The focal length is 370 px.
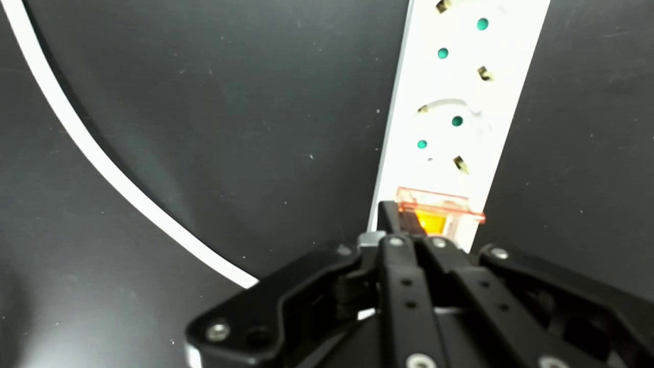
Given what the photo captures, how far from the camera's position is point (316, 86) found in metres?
0.199

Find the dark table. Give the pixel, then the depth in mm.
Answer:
(265, 112), 208 mm

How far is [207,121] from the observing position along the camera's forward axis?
0.215 metres

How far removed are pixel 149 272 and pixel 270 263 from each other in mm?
89

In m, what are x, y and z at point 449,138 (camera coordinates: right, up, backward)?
(0.058, 0.023, -0.179)

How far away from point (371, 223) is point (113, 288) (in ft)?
0.645

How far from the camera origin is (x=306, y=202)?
8.89 inches

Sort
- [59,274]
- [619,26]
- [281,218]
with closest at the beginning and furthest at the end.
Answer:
1. [619,26]
2. [281,218]
3. [59,274]

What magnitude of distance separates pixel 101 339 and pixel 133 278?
7.3 centimetres

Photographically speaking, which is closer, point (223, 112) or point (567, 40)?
point (567, 40)

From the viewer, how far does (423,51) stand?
0.546 ft

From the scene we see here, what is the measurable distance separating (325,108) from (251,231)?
3.65 inches

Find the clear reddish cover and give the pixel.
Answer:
(441,205)

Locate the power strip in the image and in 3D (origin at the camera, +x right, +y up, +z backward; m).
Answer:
[454,92], at (0.058, 0.043, -0.171)

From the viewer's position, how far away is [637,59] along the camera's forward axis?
0.175 meters

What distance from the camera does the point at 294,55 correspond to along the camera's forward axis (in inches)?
7.66

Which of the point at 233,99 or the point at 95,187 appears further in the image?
the point at 95,187

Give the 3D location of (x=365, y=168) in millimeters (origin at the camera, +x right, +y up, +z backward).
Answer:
(21, 10, -213)

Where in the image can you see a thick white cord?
(102, 162)

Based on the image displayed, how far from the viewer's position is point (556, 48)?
7.01 inches

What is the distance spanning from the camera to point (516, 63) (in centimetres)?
16.3
